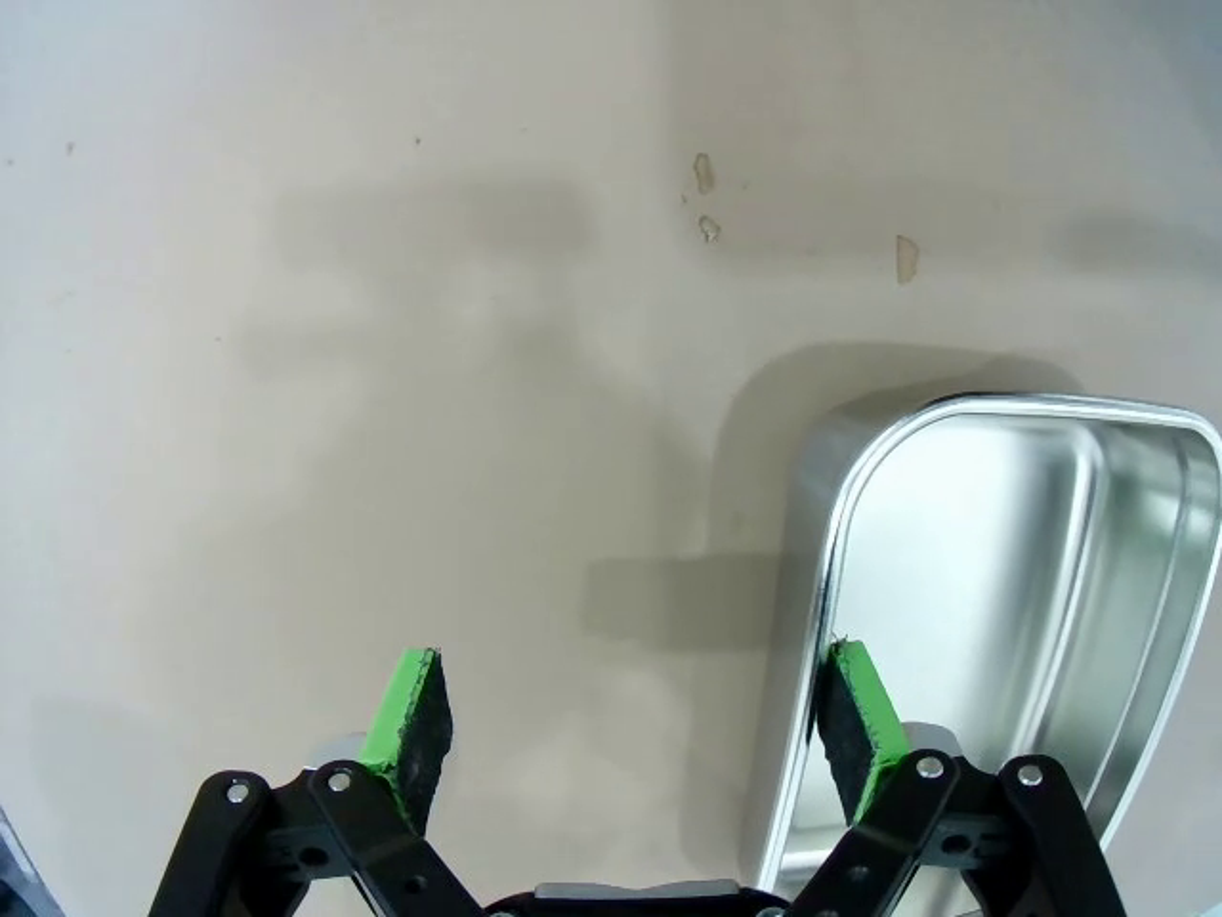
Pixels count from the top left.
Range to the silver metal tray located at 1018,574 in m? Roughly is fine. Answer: Looking through the camera, the silver metal tray located at 1018,574 is about 0.19 m away.
